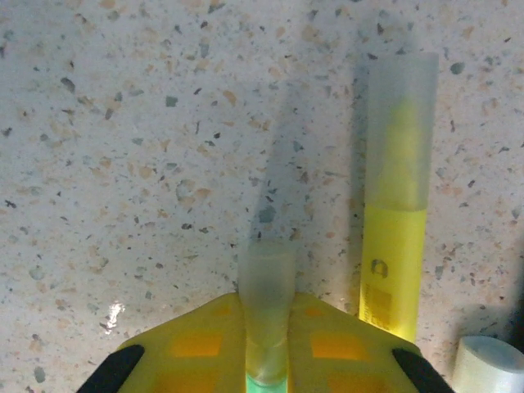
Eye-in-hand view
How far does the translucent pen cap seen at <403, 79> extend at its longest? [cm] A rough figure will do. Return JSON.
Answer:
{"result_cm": 4}
